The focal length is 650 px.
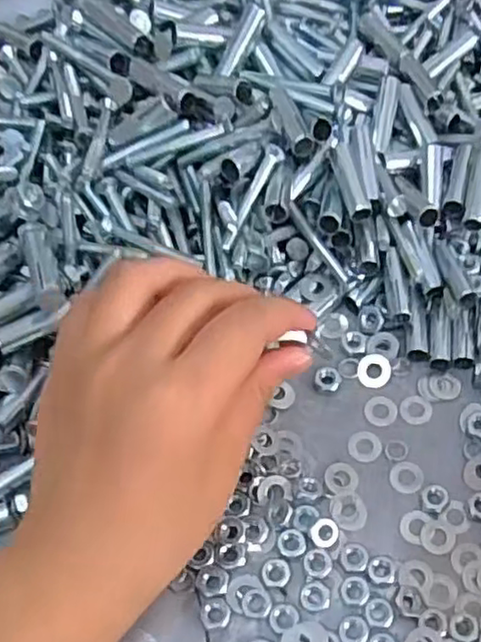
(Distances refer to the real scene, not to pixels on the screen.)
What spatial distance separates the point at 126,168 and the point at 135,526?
0.689 ft

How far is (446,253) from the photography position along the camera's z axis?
345mm

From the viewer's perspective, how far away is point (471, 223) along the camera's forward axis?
0.337m

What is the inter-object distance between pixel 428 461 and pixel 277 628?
108mm

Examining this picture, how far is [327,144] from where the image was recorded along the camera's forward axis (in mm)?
360

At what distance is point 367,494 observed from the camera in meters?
0.291

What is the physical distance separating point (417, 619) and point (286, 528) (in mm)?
71

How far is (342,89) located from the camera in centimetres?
37.5

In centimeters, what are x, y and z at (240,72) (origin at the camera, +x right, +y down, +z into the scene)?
(0.5, -12.2, 38.9)

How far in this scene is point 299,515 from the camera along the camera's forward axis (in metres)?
0.283

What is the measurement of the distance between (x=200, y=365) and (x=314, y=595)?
0.396ft

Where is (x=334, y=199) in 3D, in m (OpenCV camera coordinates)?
(0.050, -0.056, 0.348)

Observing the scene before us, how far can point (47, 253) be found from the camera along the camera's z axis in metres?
0.333

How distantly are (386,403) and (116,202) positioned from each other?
170 mm

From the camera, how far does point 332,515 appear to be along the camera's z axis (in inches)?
11.16

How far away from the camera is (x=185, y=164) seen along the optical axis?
0.371 metres

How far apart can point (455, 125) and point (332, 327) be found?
141 millimetres

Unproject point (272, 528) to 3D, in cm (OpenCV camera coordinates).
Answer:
(1.4, 9.3, 28.0)
